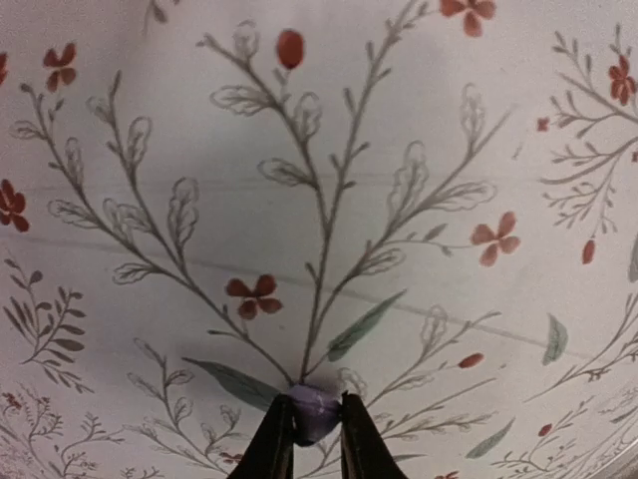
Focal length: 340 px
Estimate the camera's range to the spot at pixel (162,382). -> 9.8 cm
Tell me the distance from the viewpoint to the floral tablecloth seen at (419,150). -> 6.8 cm
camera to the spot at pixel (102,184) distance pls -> 7.0 cm
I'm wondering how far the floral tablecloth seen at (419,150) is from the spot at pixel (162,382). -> 10.3 cm
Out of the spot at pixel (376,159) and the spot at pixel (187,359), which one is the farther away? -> The spot at pixel (187,359)
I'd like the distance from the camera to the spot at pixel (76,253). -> 7.8 cm
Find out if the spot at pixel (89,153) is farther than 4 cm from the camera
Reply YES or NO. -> YES
